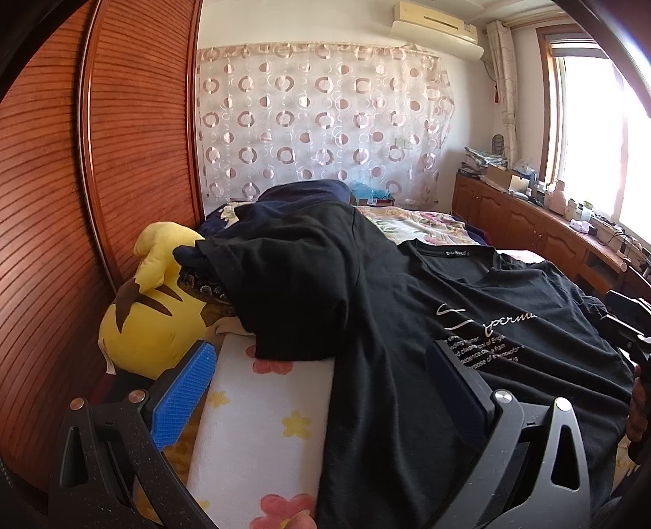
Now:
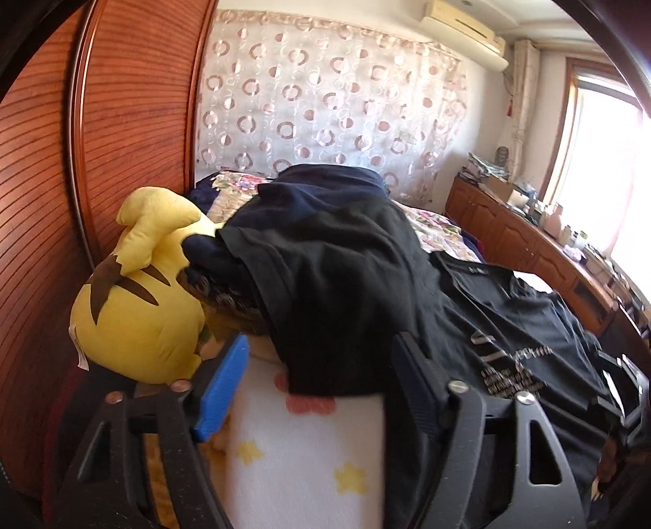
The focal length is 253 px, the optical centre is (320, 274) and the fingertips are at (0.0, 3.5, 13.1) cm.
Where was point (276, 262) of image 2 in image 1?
[228, 254]
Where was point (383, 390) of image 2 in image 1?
[333, 354]
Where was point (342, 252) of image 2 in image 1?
[276, 242]
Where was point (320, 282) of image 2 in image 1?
[259, 265]
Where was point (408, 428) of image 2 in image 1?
[351, 386]
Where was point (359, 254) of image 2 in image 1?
[290, 242]
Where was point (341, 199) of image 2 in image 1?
[294, 207]
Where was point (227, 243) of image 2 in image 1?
[200, 248]
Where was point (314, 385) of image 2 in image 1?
[273, 350]
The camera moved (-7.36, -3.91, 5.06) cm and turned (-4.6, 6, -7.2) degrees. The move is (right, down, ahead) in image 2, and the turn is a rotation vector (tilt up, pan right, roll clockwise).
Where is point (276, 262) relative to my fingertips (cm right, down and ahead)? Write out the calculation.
Match in image 1: (228, 254)
Lens distortion: small
Without the rotation = (228, 254) rotated by (4.6, -6, 7.2) degrees = (200, 218)
Disparity in x = 200 - 276 = -76 px
Pixels from centre = 200 - 320 = -120 px
Depth = (focal length · move right - pixels from centre · move ahead) / disparity = (253 · (-7.36) - (-120) · 5.06) / (-76) = (-1862.08 - (-607.2)) / (-76) = -1254.88 / (-76) = 16.5 cm
Right of the camera = (x - centre x) · depth / focal length = (276 - 320) · 16.5 / 253 = -2.9 cm
Down from the camera = (y - centre y) · depth / focal length = (262 - 274) · 16.5 / 253 = -0.8 cm
From the fingertips = (right, down, depth) - fingertips = (-2.9, -0.8, 16.5) - (0.0, 3.5, 13.1) = (-2.9, -4.3, 3.4) cm
Would closing now pinch that exact spot? no
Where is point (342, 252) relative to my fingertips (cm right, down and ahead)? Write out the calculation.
Match in image 1: (276, 242)
Lens distortion: small
Without the rotation = (276, 242) rotated by (4.6, -6, 7.2) degrees = (253, 213)
Disparity in x = 253 - 342 = -89 px
Pixels from centre = 253 - 320 = -67 px
Depth = (focal length · move right - pixels from centre · move ahead) / disparity = (253 · (-7.36) - (-67) · 5.06) / (-89) = (-1862.08 - (-339.02)) / (-89) = -1523.06 / (-89) = 17.1 cm
Right of the camera = (x - centre x) · depth / focal length = (342 - 320) · 17.1 / 253 = 1.5 cm
Down from the camera = (y - centre y) · depth / focal length = (252 - 274) · 17.1 / 253 = -1.5 cm
From the fingertips = (right, down, depth) - fingertips = (1.5, -1.5, 17.1) - (0.0, 3.5, 13.1) = (1.5, -5.0, 4.0) cm
Would closing now pinch that exact spot? no
